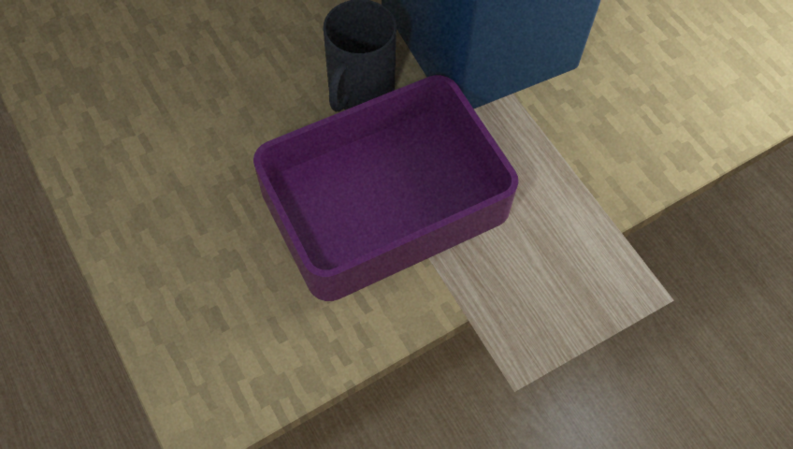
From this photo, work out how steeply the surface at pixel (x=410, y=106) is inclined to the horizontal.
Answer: 90 degrees
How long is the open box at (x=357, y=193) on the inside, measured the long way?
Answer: 25.1 cm
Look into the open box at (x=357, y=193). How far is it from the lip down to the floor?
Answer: 6.1 cm
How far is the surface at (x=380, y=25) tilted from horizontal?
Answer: 90 degrees
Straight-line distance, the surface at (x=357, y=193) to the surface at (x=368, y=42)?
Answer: 21.1 cm
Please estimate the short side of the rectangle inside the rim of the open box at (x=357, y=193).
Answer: 17.5 cm
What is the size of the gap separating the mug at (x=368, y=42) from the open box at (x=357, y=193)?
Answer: 2.1 cm
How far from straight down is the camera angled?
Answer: 28 degrees
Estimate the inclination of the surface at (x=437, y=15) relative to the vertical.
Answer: 0 degrees
